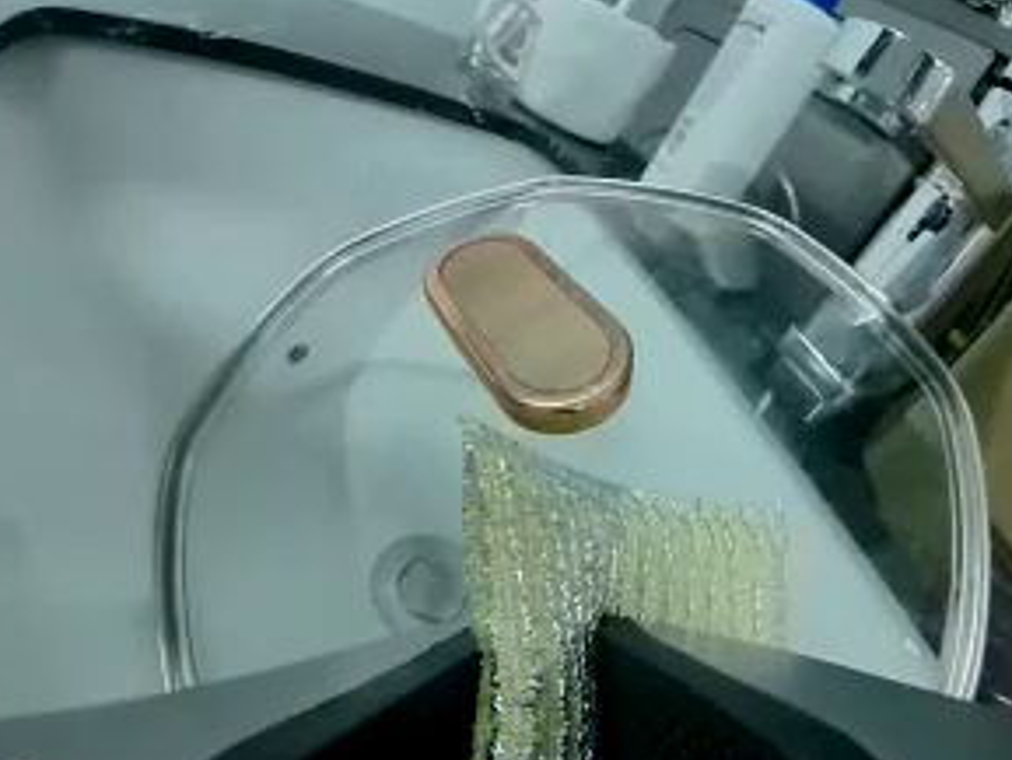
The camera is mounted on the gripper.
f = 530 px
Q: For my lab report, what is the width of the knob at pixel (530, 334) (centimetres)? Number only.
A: 3.6
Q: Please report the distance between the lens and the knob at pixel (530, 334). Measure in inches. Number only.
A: 5.2
